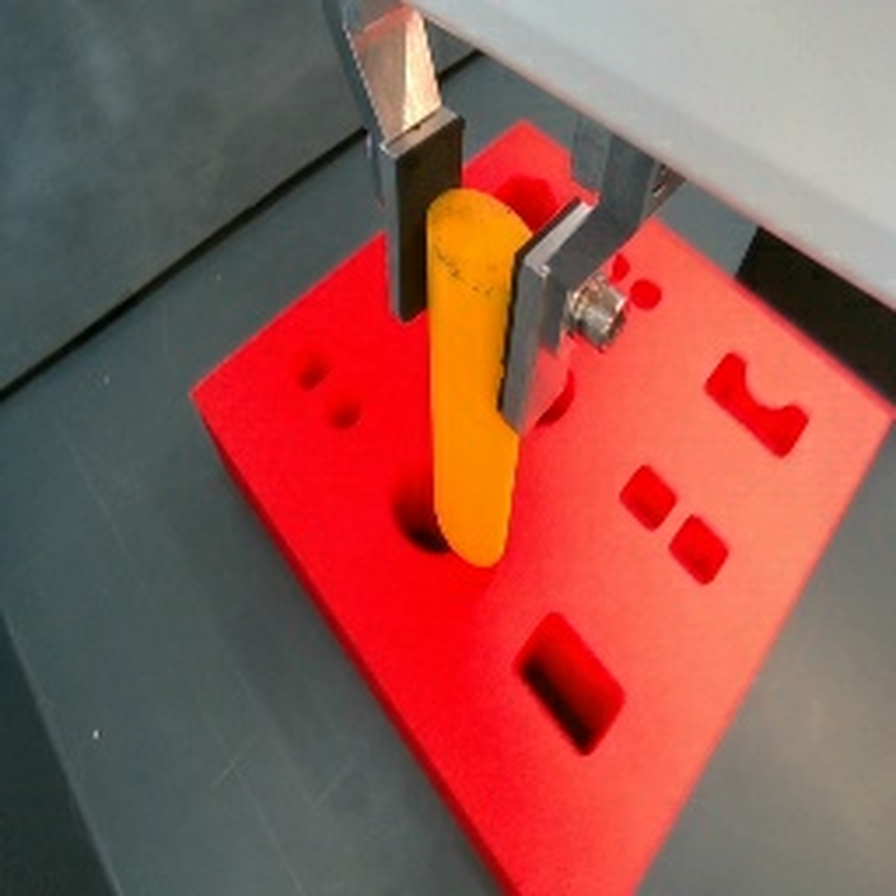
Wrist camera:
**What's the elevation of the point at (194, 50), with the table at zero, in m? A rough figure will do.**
0.06

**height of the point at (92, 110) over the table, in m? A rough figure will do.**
0.06

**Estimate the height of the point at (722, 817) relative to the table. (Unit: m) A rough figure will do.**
0.00

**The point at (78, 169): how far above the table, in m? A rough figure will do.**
0.05

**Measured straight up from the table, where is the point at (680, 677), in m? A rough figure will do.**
0.05

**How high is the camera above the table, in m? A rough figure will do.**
0.25

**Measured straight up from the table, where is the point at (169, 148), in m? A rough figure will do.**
0.04

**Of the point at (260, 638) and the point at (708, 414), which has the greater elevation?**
point at (708, 414)

